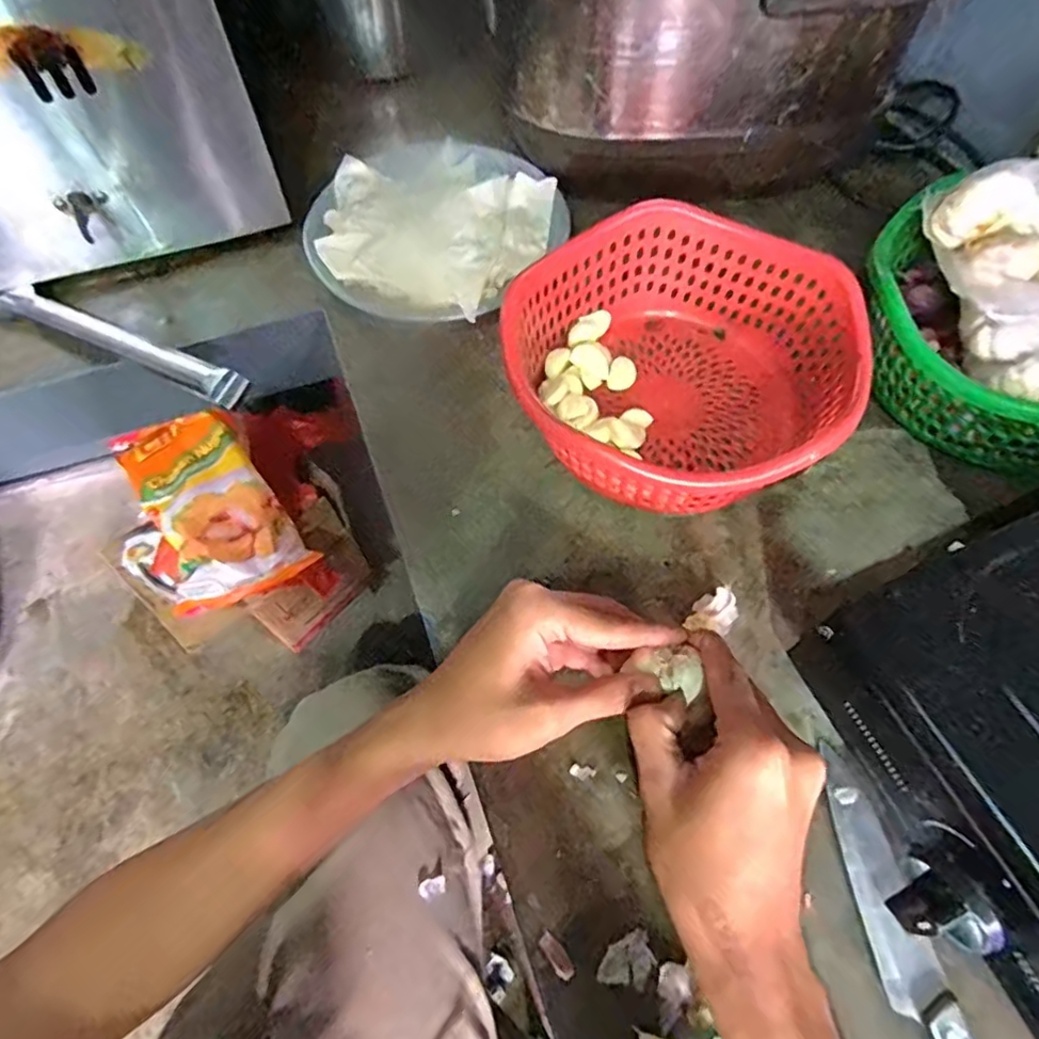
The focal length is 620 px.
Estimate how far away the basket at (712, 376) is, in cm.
42.3
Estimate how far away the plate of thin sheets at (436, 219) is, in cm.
52.5
